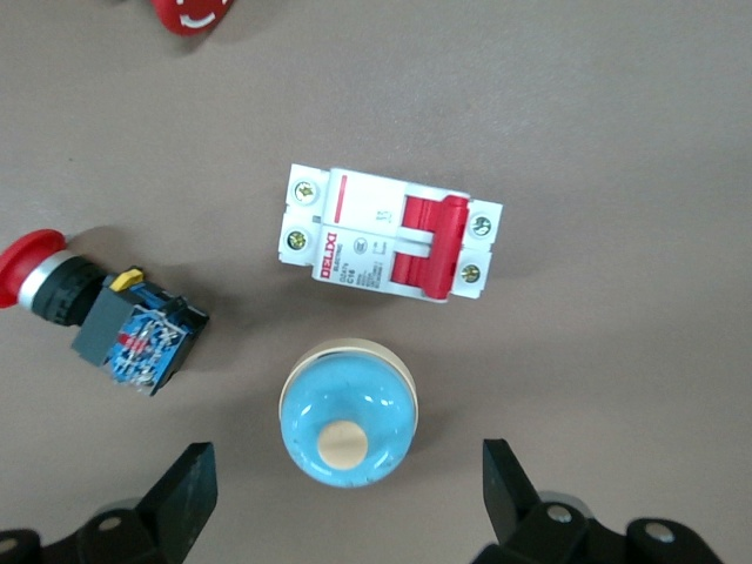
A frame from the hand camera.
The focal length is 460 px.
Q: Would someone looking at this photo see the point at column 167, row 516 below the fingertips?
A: Yes.
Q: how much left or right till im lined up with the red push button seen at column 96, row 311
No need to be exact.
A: Maybe 102 mm left.
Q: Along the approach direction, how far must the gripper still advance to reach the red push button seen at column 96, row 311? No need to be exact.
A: Looks like 24 mm.
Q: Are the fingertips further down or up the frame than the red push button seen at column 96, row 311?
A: In the frame, the fingertips appear further down.
